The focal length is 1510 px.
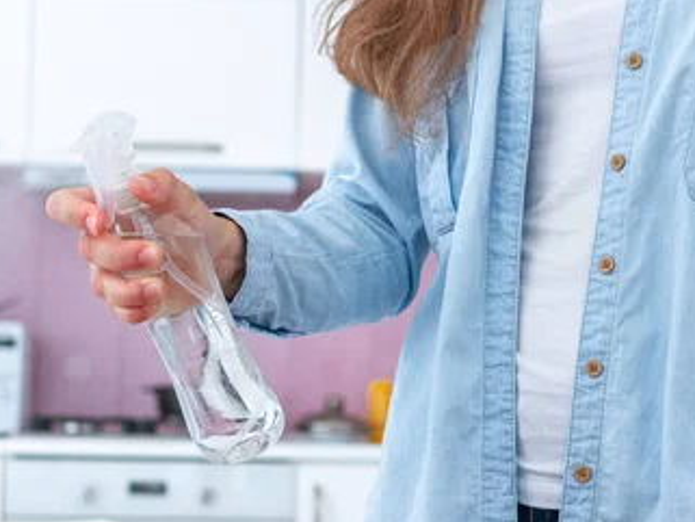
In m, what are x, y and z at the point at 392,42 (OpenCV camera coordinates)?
(0.03, -0.16, 1.10)

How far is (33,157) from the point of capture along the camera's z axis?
366cm

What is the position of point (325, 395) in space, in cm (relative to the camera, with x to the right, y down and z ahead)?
(-6, 36, 401)

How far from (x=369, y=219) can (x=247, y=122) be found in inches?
101

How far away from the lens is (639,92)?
38.9 inches

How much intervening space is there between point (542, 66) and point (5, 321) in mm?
2875

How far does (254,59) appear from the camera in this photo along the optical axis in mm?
3686

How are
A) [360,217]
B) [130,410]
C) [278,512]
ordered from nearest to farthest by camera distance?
[360,217], [278,512], [130,410]

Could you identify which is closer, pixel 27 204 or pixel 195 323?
pixel 195 323

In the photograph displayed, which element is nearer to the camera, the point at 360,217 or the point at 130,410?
the point at 360,217

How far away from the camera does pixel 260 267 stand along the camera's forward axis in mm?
1034

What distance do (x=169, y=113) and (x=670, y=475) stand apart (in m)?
2.86

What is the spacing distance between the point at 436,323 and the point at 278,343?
9.99ft

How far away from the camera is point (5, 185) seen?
13.0 ft

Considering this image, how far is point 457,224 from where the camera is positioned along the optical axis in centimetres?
101

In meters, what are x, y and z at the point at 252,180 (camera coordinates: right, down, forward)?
(-0.23, -0.20, 3.72)

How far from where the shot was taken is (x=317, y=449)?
333cm

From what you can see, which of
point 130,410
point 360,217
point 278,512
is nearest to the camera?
point 360,217

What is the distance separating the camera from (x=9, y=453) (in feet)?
11.0

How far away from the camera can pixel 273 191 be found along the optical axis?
3.81 m

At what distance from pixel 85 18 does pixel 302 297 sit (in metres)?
2.75

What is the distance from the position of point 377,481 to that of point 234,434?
5.6 inches

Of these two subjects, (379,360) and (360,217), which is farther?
(379,360)
